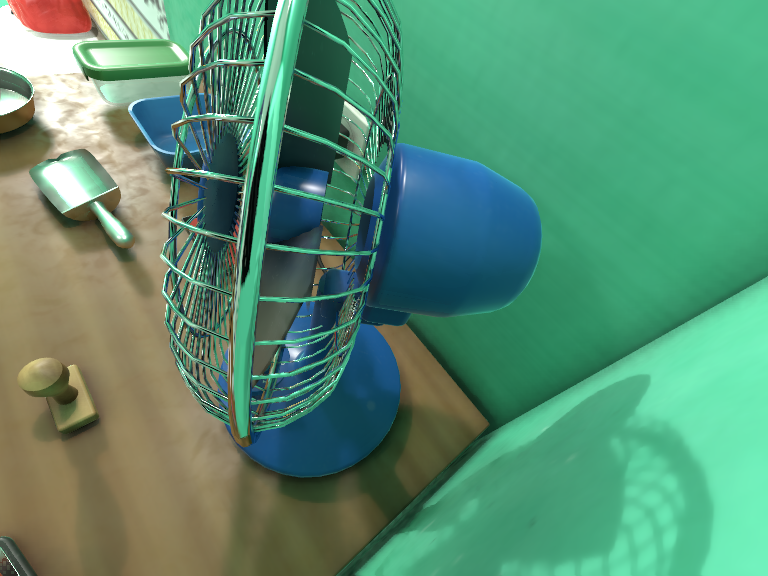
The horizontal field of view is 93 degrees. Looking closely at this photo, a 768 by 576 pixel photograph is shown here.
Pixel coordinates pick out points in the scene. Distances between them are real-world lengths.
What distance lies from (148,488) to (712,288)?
483 mm

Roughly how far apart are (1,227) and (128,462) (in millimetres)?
349

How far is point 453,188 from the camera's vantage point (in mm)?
193

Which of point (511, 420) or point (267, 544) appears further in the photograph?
point (511, 420)

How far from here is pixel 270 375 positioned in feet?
0.420

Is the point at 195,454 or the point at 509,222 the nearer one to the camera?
the point at 509,222

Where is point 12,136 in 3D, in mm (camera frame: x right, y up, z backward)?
(-547, 223, -537)

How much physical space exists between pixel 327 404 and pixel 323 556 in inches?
5.36

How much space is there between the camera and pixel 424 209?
7.36 inches

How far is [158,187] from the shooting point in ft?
1.806

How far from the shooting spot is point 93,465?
338 mm

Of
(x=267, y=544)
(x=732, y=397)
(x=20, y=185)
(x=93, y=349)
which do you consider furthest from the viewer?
(x=20, y=185)

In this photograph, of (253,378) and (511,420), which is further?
(511,420)

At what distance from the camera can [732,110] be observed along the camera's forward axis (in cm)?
20.2

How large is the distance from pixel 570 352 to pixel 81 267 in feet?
1.845

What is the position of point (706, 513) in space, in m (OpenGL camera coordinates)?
(0.083, -0.058, -0.094)

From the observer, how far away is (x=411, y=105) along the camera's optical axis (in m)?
0.373

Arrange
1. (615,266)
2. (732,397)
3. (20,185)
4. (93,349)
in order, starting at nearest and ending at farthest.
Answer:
(732,397) < (615,266) < (93,349) < (20,185)

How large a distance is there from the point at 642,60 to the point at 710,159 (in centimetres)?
7.3

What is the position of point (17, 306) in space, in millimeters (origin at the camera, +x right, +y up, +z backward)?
(-404, -20, -402)

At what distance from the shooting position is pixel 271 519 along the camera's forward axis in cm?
34.8

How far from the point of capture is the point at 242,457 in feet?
1.222

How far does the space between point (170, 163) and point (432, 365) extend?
1.566 feet
